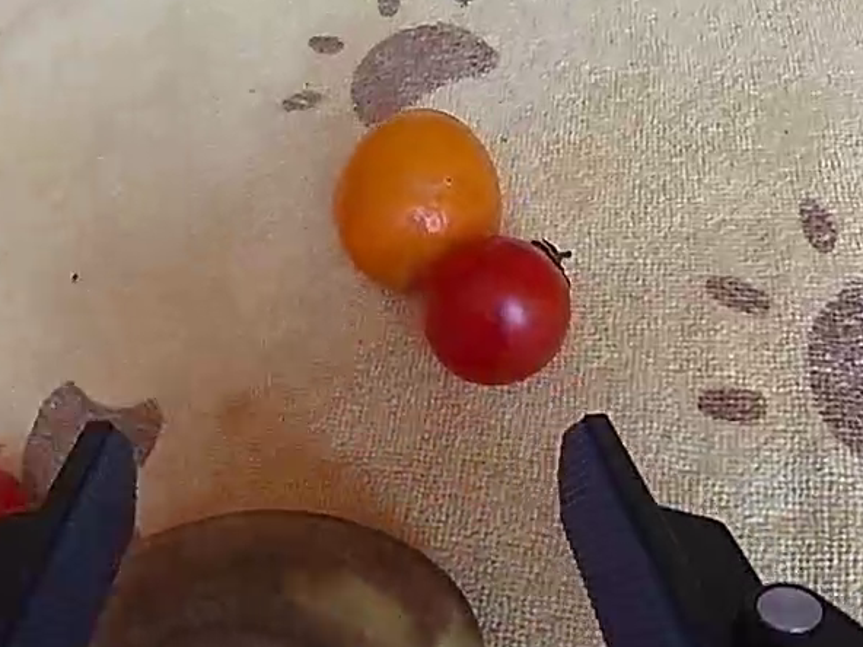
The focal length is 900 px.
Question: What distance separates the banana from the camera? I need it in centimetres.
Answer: 14.0

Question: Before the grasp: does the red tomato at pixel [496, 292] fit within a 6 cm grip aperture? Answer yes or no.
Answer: yes

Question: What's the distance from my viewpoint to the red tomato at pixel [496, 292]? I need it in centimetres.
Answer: 16.9

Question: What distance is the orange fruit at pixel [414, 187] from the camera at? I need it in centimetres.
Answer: 18.7

